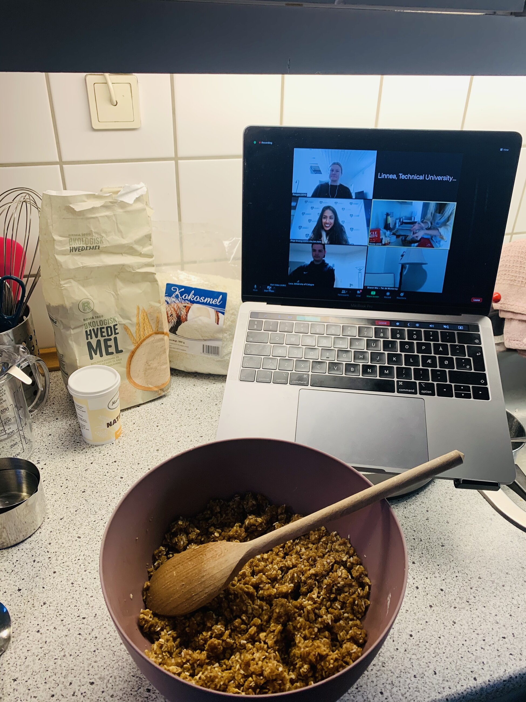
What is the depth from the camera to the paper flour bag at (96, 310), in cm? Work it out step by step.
Edges: (89, 192), (122, 409)
Physical span across the line of sight ≈ 33.4 cm
Apparent span = √((122 − 89)² + (409 − 192)²) = 219 px
Focal length ≈ 490 px
Distance = focal length × physical span / apparent span = 490 × 33.4 / 219 = 74.7 cm
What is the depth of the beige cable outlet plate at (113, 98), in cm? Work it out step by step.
Edges: (114, 74), (113, 129)
Physical span across the line of sight ≈ 9.3 cm
Apparent span = √((114 − 113)² + (129 − 74)²) = 55 px
Distance = focal length × physical span / apparent span = 490 × 9.3 / 55 = 82.9 cm
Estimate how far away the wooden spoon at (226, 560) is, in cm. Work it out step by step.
Edges: (158, 614), (455, 450)
Physical span across the line of sight ≈ 30.8 cm
Apparent span = √((455 − 158)² + (614 − 450)²) = 339 px
Distance = focal length × physical span / apparent span = 490 × 30.8 / 339 = 44.5 cm
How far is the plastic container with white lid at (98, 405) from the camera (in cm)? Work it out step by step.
Edges: (94, 365), (95, 445)
Physical span across the line of sight ≈ 11.6 cm
Apparent span = √((95 − 94)² + (445 − 365)²) = 80 px
Distance = focal length × physical span / apparent span = 490 × 11.6 / 80 = 71.0 cm
